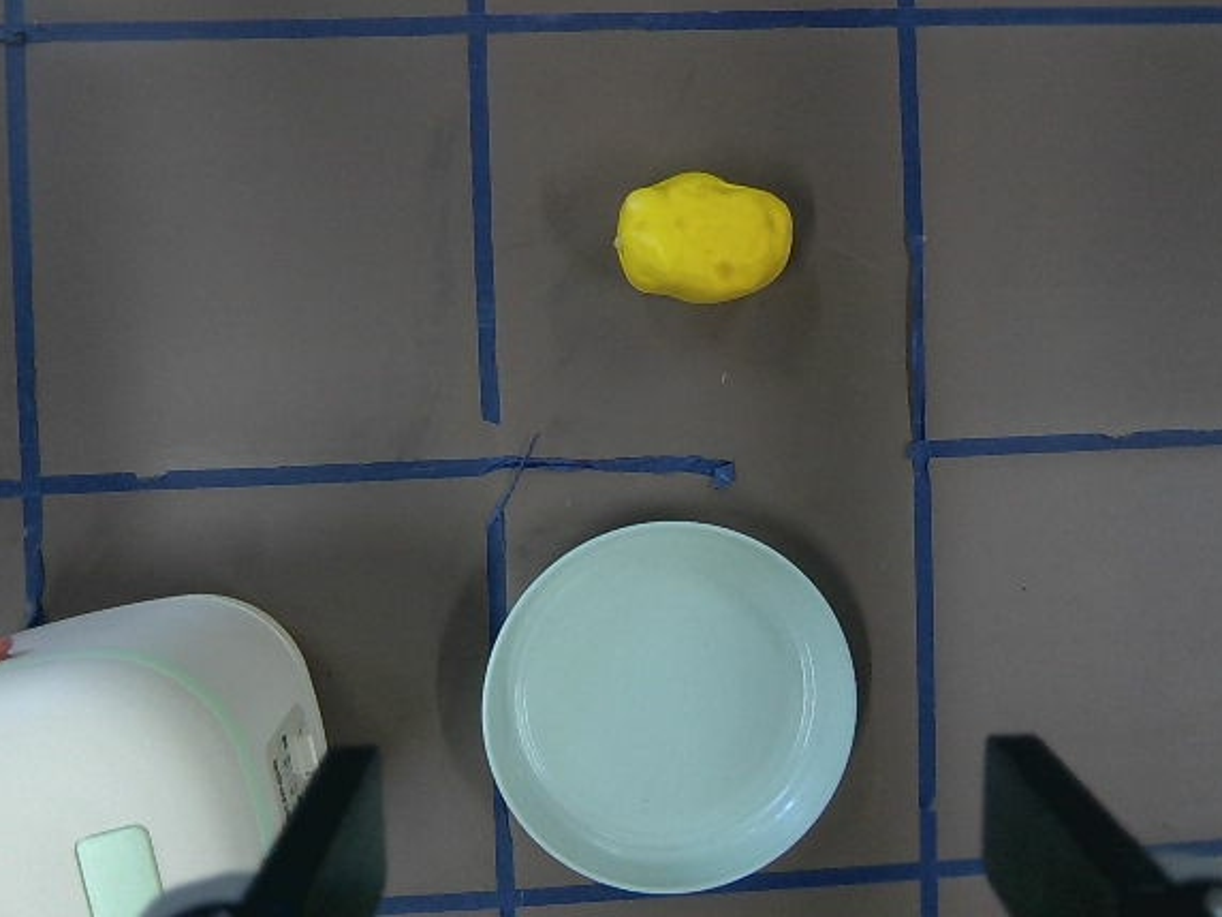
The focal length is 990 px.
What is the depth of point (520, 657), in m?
0.525
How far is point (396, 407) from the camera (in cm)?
53.3
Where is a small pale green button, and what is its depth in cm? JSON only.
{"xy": [116, 858], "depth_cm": 35.1}
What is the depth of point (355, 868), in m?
0.131
